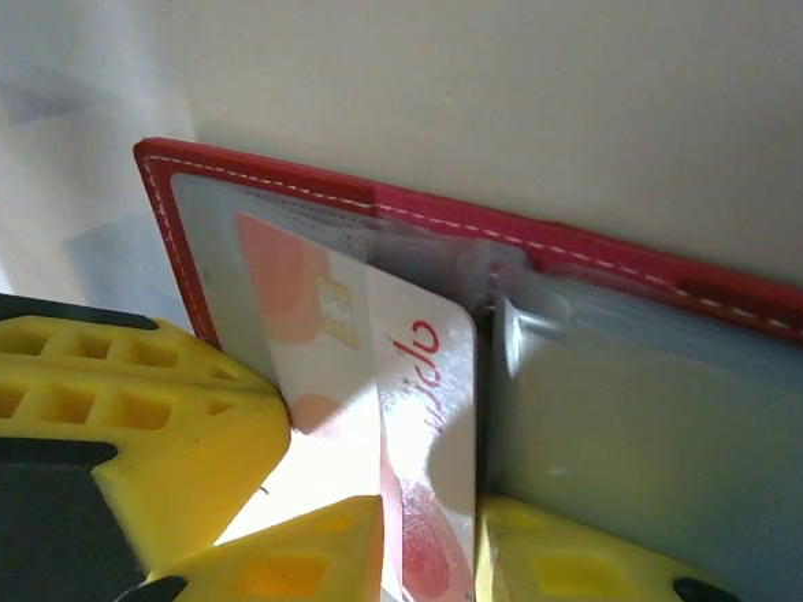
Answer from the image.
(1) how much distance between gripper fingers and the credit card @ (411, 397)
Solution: about 1.0 in
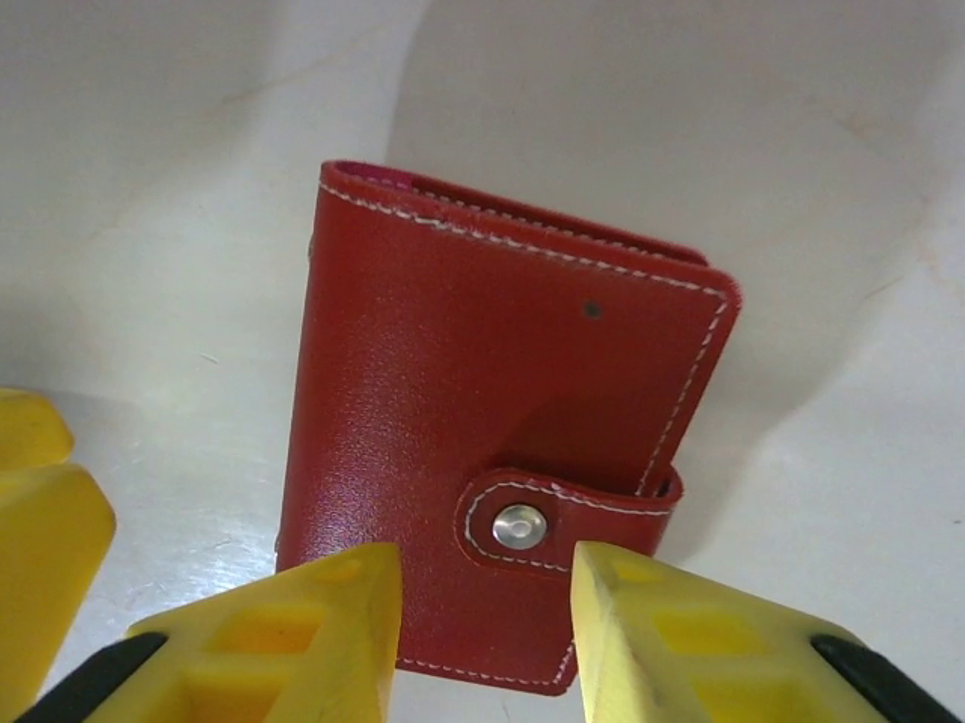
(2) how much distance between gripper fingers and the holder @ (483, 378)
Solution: about 1.2 in
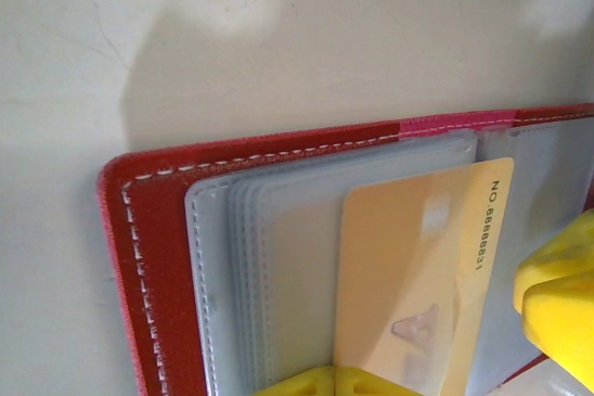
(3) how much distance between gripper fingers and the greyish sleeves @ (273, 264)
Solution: about 1.5 in
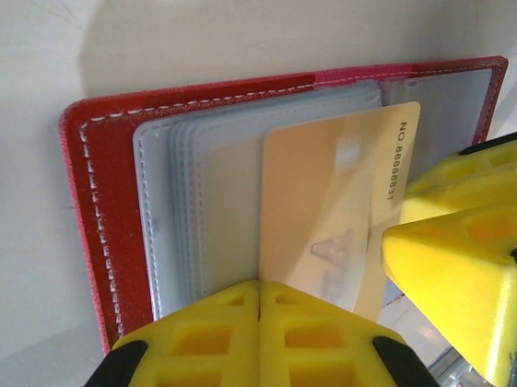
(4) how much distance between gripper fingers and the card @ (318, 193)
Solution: about 1.2 in
